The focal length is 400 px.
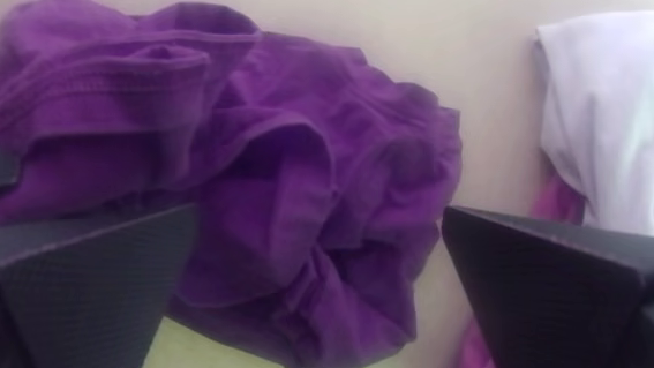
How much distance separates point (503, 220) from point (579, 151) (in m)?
0.146

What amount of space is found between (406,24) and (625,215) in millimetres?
189

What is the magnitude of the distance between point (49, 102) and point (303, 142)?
0.099 metres

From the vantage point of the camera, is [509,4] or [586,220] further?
[509,4]

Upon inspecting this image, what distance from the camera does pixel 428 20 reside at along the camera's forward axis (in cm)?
25.6

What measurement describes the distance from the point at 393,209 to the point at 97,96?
12.6 cm

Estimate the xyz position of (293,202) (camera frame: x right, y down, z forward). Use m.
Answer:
(-0.013, 0.007, 0.157)

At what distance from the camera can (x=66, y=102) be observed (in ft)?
0.292

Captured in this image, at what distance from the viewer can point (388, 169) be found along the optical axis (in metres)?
0.173

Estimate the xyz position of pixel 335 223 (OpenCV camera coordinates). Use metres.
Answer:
(0.003, 0.017, 0.170)

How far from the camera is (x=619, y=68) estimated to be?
0.570 ft

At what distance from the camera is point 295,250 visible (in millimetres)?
157

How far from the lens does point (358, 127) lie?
17.8cm

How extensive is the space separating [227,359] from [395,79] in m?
0.204

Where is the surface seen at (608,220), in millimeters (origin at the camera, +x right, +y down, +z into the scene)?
(135, 24, 156)

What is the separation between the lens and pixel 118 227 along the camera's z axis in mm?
68

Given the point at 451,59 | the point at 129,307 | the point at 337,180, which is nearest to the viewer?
the point at 129,307

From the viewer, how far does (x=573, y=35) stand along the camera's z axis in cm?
21.1

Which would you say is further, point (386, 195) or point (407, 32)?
point (407, 32)

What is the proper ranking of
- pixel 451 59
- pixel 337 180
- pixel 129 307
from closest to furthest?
pixel 129 307 < pixel 337 180 < pixel 451 59

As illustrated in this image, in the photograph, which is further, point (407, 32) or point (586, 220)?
point (407, 32)

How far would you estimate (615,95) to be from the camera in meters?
0.169

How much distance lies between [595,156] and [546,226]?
0.140m
